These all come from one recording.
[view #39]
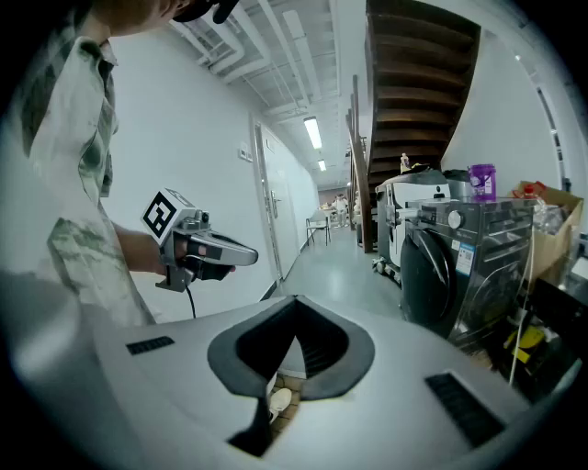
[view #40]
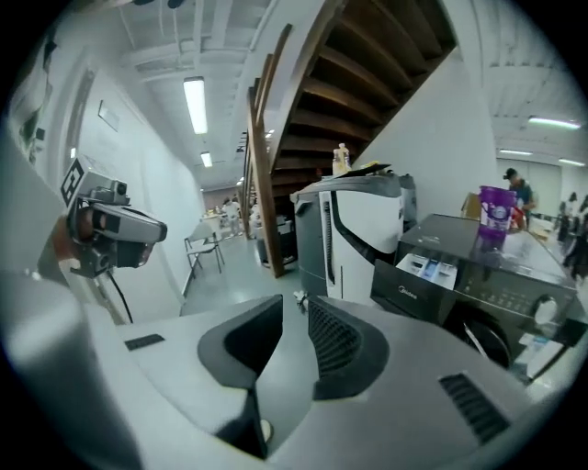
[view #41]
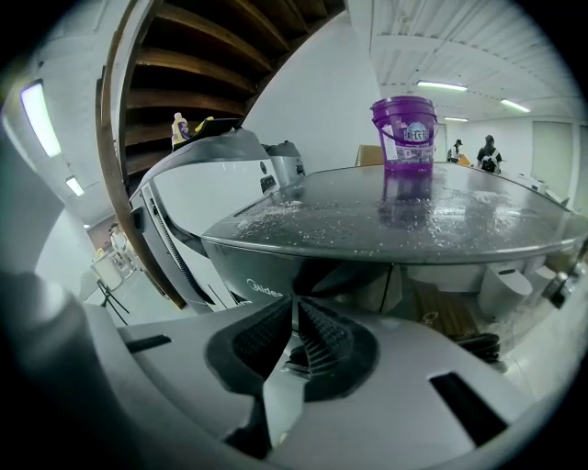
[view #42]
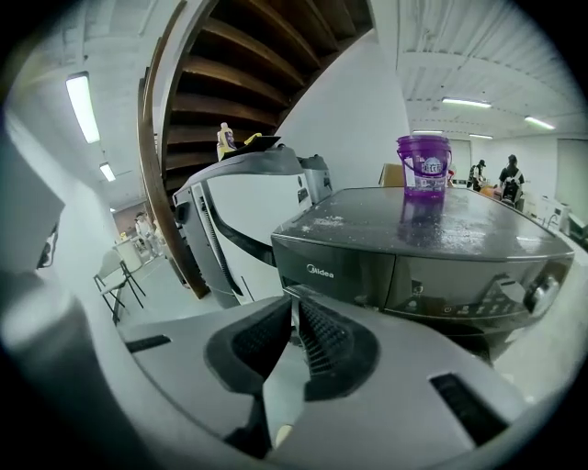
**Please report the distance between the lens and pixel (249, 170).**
About 0.44 m from the camera.

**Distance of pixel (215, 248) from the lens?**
Roughly 0.56 m from the viewpoint.

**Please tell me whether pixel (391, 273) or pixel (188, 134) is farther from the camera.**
Pixel (188, 134) is the more distant one.

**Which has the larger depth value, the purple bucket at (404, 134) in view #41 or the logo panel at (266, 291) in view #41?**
The purple bucket is farther.

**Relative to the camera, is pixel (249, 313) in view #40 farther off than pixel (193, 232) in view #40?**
no

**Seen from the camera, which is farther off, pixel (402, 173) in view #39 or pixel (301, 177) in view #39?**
It's pixel (301, 177) in view #39.

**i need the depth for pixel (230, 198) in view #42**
Close to 0.46 m.

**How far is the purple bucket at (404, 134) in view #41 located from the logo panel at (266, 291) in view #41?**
Looks like 0.40 m.

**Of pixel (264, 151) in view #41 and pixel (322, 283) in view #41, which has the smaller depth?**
Pixel (322, 283) in view #41 is nearer.

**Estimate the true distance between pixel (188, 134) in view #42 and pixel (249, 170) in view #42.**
My estimate is 1.07 m.

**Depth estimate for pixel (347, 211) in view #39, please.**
Its depth is about 4.06 m.

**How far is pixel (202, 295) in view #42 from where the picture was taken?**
Pixel (202, 295) in view #42 sits about 1.27 m away.

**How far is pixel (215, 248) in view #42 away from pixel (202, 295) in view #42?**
Looks like 1.17 m.

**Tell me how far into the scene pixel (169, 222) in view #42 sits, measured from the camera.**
Roughly 1.00 m from the viewpoint.

